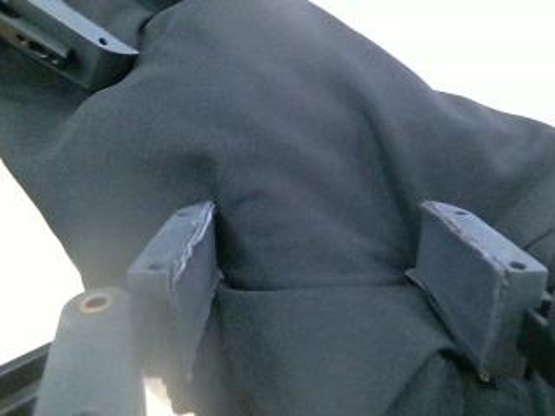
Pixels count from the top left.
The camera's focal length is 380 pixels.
The depth of the cloth located at (307, 122) is 11.8 centimeters.
The depth of the surface at (540, 342) is 6.4 centimeters.
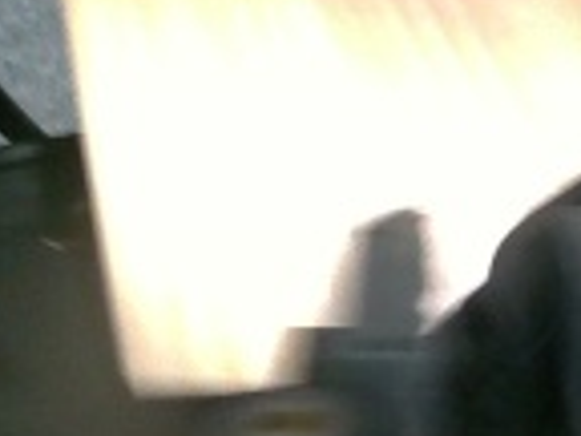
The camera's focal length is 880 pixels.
The depth of the surface at (131, 260) is 12.9 centimeters.
The depth of the surface at (336, 224) is 10.9 centimeters.
